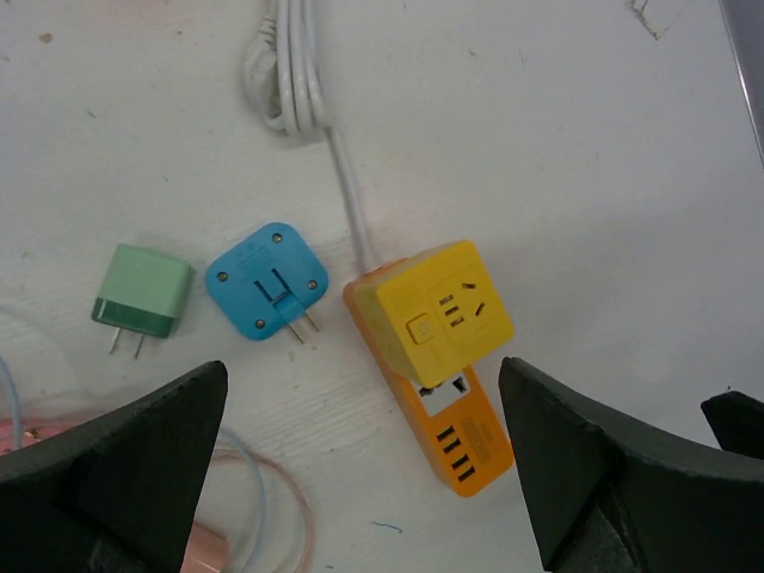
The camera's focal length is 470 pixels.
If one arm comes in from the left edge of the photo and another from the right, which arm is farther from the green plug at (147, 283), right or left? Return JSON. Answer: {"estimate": "right"}
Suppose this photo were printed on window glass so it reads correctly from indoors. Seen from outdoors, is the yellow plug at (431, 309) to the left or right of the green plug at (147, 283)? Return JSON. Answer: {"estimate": "left"}
